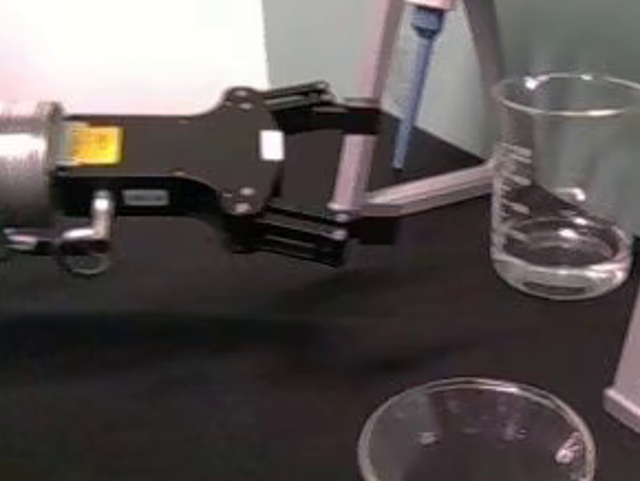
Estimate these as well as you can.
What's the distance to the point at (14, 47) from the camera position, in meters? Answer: 0.969 m
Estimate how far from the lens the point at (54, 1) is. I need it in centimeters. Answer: 96.0 cm
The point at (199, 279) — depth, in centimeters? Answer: 55.7 cm
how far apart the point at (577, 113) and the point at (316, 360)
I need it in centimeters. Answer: 19.2 cm
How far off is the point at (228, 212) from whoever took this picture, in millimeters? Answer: 368 mm
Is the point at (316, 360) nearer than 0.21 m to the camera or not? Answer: No
